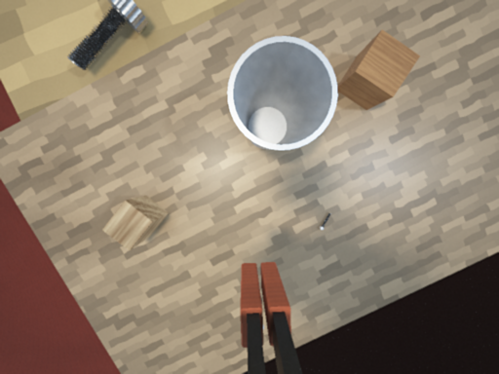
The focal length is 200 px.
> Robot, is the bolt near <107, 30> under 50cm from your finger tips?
yes
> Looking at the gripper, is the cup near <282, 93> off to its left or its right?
right
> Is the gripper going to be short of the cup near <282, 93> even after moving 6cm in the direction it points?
yes
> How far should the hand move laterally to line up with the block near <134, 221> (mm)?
107mm to the left
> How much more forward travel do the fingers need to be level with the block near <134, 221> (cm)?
8.4cm
